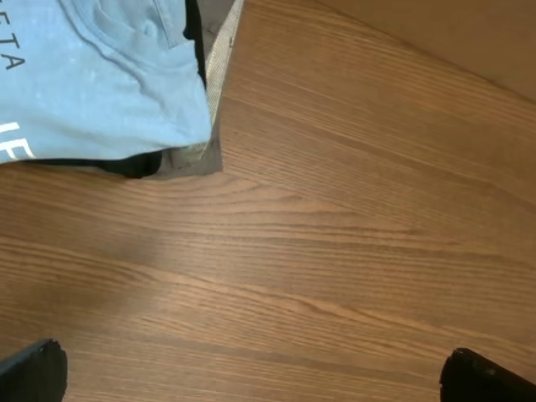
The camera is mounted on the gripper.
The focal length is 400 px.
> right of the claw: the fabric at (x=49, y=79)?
no
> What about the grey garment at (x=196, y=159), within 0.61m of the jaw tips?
yes
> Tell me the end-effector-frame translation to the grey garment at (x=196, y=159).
left by 0.060m, then down by 0.048m, then forward by 0.313m
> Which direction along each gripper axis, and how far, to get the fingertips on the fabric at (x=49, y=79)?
left by 0.160m, then up by 0.037m, then forward by 0.251m
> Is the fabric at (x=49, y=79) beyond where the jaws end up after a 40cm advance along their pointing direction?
no
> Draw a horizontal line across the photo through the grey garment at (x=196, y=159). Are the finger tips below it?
yes
